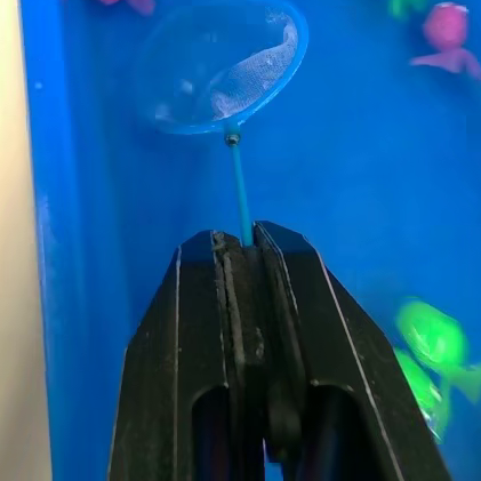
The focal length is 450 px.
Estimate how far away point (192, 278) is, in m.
0.069
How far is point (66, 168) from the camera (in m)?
0.105
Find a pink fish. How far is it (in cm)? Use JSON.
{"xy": [447, 21], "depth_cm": 18.3}
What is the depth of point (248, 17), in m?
0.168
